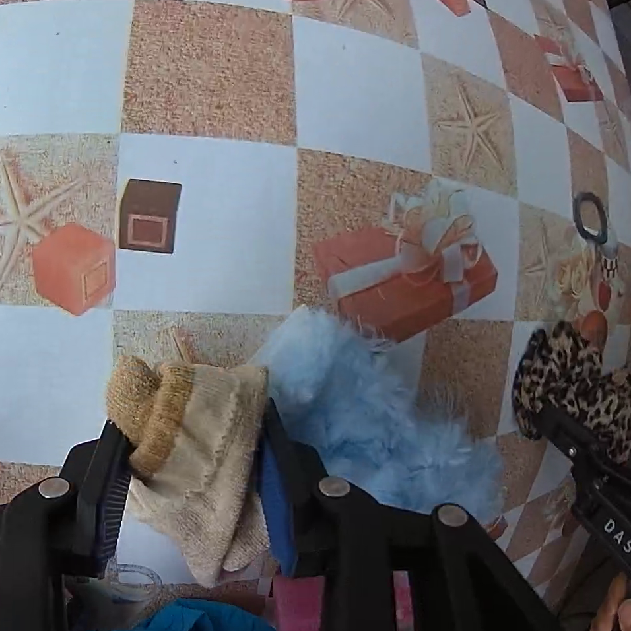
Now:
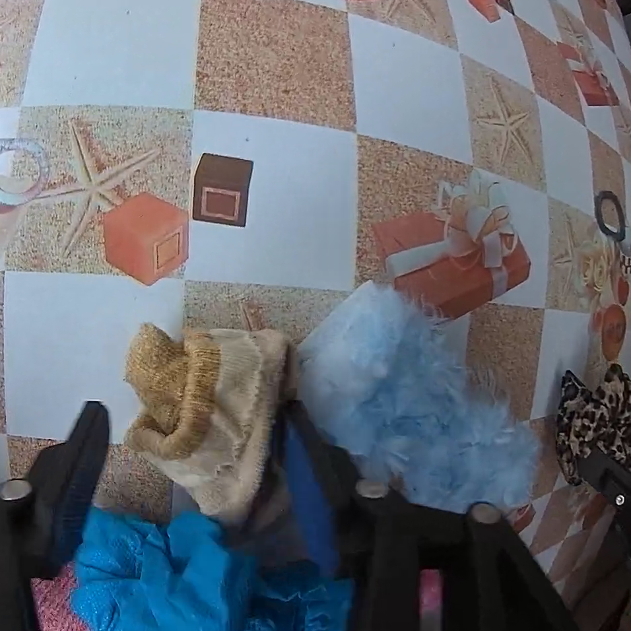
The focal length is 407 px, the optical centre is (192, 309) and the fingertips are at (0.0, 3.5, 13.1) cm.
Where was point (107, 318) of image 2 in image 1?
[41, 348]
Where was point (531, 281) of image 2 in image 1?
[498, 293]
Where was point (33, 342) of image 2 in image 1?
out of view
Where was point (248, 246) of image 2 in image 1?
[176, 273]
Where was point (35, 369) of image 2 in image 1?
out of view
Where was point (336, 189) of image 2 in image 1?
[272, 208]
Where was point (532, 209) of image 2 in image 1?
[500, 216]
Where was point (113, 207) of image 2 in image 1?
[41, 239]
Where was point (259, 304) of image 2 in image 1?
[189, 332]
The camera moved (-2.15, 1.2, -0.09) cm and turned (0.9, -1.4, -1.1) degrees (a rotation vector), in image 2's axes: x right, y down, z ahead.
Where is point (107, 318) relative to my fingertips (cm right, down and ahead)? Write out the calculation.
In image 1: (41, 348)
Lens distortion: too large to triangulate
Estimated depth ≈ 14.0 cm
Right of the camera = (x − centre x) × depth ÷ focal length = (107 − 192) × 14.0 ÷ 407 = -2.9 cm
Down from the camera = (y − centre y) × depth ÷ focal length = (318 − 309) × 14.0 ÷ 407 = 0.3 cm
From the fingertips = (right, down, depth) − fingertips = (-2.9, 0.3, 14.0) − (0.0, 3.5, 13.1) = (-2.9, -3.2, 0.9) cm
Would the fingertips close on that exact spot? no
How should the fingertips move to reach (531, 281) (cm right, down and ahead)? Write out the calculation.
In image 1: (498, 293)
Lens distortion: too large to triangulate
Estimated depth ≈ 15.5 cm
Right of the camera ≈ 17.6 cm
Down from the camera ≈ -1.4 cm
From the fingertips = (right, down, depth) − fingertips = (17.6, -1.4, 15.5) − (0.0, 3.5, 13.1) = (17.6, -4.9, 2.4) cm
Would the fingertips close on that exact spot? no
